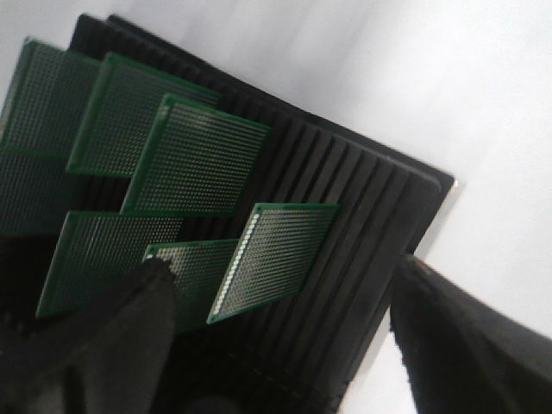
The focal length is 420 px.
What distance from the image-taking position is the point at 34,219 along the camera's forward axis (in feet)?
0.91

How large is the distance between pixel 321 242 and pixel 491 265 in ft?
0.33

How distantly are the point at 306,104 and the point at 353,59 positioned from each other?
0.133ft

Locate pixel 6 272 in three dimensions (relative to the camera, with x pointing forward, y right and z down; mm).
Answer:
(255, -162, 50)

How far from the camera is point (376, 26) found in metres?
0.27

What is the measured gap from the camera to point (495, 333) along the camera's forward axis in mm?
76

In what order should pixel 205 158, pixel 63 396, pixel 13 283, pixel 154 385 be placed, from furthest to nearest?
pixel 13 283 > pixel 205 158 > pixel 154 385 > pixel 63 396

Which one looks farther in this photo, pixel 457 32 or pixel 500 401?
pixel 457 32

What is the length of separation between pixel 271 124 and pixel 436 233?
11.9 cm

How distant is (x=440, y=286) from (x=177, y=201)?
15.8cm

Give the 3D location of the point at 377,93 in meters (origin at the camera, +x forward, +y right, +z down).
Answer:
(0.266, 0.063, -0.059)

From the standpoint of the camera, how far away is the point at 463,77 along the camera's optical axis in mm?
252

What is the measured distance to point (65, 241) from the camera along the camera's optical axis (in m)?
0.22

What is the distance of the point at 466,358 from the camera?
0.266 ft

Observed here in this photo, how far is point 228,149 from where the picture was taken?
23.5 cm

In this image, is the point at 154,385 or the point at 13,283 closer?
the point at 154,385

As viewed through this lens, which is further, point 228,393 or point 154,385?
point 228,393

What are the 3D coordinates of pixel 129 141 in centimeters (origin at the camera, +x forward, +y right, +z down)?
(22.9, -7.9, -2.5)

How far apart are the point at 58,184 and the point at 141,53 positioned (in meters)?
0.10

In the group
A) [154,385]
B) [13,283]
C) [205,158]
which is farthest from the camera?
[13,283]

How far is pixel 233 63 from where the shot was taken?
29.4 centimetres

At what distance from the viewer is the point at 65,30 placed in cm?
33.5

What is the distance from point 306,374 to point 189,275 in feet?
0.31
